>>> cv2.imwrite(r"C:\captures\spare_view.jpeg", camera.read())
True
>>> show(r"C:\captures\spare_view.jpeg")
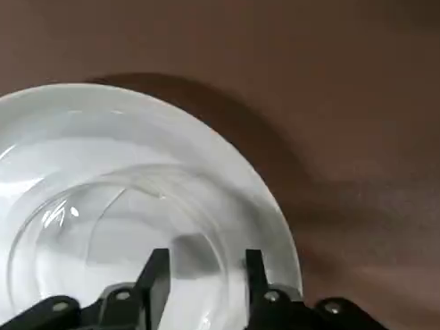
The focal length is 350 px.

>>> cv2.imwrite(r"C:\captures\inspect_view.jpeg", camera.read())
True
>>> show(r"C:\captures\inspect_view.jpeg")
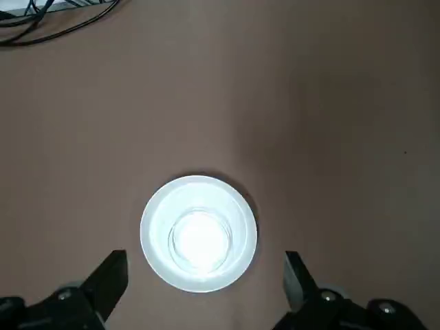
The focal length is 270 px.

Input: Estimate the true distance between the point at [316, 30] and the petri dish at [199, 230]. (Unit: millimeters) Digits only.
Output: 361
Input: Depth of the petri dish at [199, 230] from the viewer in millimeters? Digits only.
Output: 431
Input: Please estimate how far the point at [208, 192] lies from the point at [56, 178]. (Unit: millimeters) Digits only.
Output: 264
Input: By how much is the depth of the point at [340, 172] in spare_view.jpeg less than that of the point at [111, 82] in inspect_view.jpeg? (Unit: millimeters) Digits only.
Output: 284
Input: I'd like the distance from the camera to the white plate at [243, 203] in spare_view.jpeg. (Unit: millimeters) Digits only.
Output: 154
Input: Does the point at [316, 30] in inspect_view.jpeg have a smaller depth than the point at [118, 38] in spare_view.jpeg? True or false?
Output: false
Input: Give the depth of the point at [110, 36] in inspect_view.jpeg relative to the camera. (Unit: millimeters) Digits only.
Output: 437
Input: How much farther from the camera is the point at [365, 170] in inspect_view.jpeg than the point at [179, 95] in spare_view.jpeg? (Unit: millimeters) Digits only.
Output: 251
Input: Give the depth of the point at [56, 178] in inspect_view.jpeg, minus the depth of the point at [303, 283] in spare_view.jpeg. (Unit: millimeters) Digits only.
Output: 289
